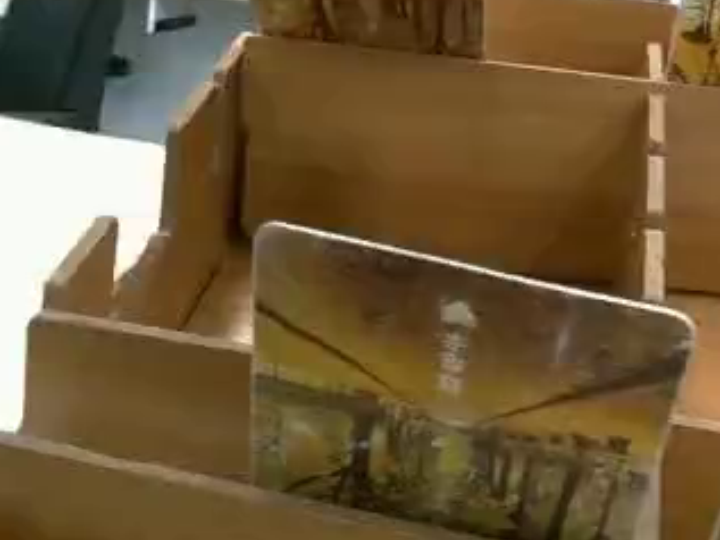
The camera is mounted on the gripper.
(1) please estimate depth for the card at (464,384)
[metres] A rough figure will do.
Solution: 0.12
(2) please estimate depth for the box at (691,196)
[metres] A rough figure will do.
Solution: 0.22
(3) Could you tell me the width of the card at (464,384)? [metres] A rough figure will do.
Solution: 0.05
